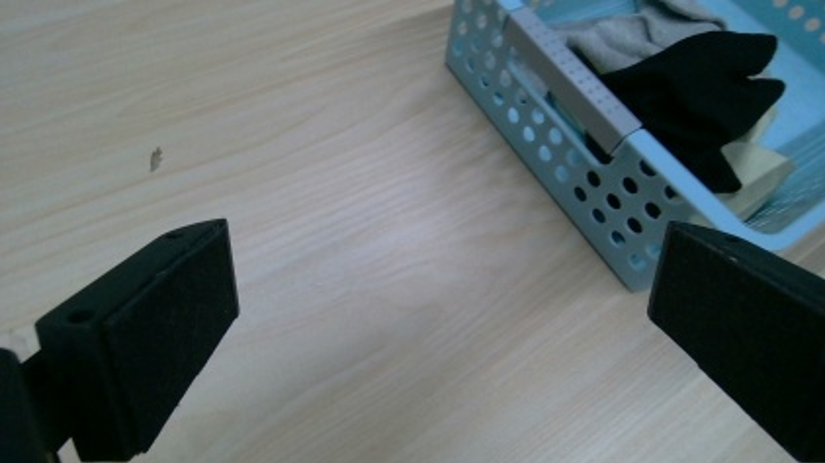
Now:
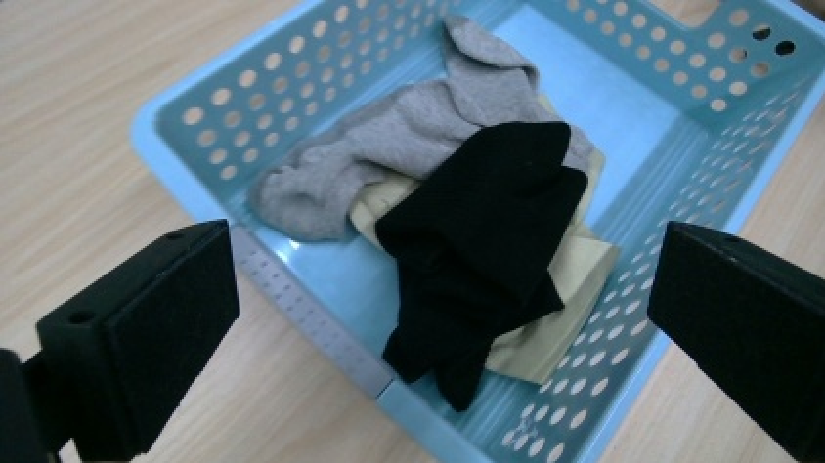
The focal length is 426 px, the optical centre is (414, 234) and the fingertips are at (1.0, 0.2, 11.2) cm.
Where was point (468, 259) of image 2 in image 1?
[686, 96]
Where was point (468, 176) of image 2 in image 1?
[686, 53]
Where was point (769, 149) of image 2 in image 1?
out of view
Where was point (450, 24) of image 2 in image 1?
out of view
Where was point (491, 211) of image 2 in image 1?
[706, 74]
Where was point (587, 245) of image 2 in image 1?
[764, 153]
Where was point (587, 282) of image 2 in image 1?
[762, 180]
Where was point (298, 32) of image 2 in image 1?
out of view
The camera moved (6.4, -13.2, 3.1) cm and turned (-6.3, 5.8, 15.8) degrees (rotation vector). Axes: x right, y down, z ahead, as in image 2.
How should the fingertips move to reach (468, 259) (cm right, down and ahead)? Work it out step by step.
Match in image 1: (686, 96)
Lens distortion: small
With the camera's turn undone = (686, 96) rotated by (6.3, -5.8, -15.8) degrees = (588, -13)
Parallax in y = -13 - 259 = -272 px
Pixels from centre = -13 - 234 = -247 px
Depth = (focal length * move down - pixels from centre * move ahead) / parallax = (426 * (-13.2) - (-247) * 3.1) / (-272) = (-5623.2 - (-765.7)) / (-272) = -4857.5 / (-272) = 17.9 cm
Right of the camera = (x - centre x) * depth / focal length = (468 - 414) * 17.9 / 426 = 2.3 cm
Down from the camera = (y - centre y) * depth / focal length = (259 - 234) * 17.9 / 426 = 1.1 cm
From the fingertips = (right, down, depth) - fingertips = (2.3, 1.1, 17.9) - (1.0, 0.2, 11.2) = (1.3, 0.9, 6.7) cm
If I closed now, would that point be between the fingertips? no
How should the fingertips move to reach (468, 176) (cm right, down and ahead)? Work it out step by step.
Match in image 1: (686, 53)
Lens distortion: small
With the camera's turn undone = (686, 53) rotated by (6.3, -5.8, -15.8) degrees = (579, -57)
Parallax in y = -57 - 176 = -233 px
Pixels from centre = -57 - 234 = -291 px
Depth = (focal length * move down - pixels from centre * move ahead) / parallax = (426 * (-13.2) - (-291) * 3.1) / (-233) = (-5623.2 - (-902.1)) / (-233) = -4721.1 / (-233) = 20.3 cm
Right of the camera = (x - centre x) * depth / focal length = (468 - 414) * 20.3 / 426 = 2.6 cm
Down from the camera = (y - centre y) * depth / focal length = (176 - 234) * 20.3 / 426 = -2.8 cm
From the fingertips = (right, down, depth) - fingertips = (2.6, -2.8, 20.3) - (1.0, 0.2, 11.2) = (1.6, -3.0, 9.1) cm
If I closed now, would that point be between the fingertips? no
